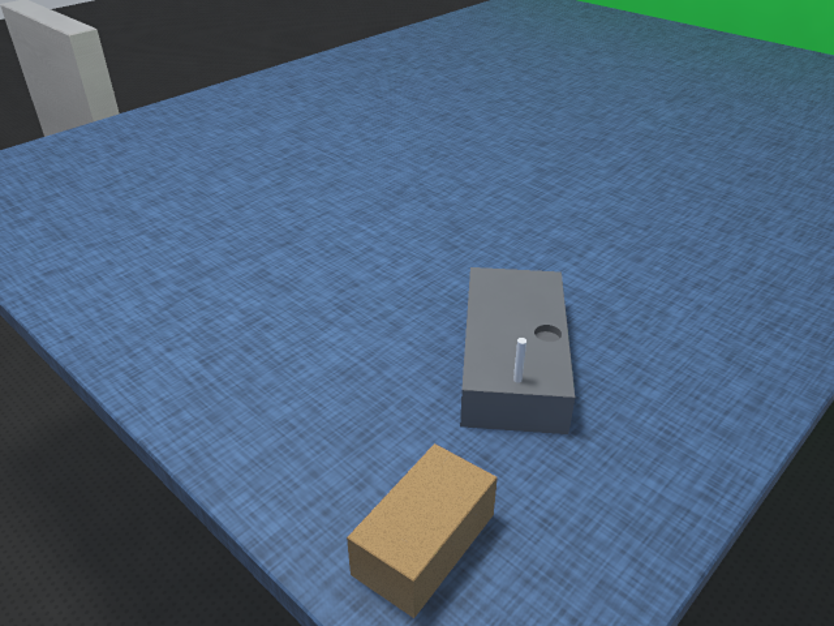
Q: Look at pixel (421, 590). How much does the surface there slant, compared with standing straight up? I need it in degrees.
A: 0 degrees
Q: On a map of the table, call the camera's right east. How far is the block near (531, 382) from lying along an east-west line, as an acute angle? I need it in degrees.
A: 84 degrees
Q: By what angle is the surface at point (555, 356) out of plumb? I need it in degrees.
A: 90 degrees
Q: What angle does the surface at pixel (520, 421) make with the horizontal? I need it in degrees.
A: 90 degrees
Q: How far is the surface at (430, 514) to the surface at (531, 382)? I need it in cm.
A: 15.6 cm
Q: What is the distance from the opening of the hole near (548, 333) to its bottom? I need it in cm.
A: 0.8 cm
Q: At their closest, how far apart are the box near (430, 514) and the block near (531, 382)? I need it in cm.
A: 6.3 cm
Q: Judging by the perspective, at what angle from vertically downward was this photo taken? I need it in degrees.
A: 52 degrees
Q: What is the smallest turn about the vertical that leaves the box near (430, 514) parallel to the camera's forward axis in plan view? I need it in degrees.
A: 36 degrees
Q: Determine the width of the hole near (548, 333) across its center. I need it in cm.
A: 2.4 cm
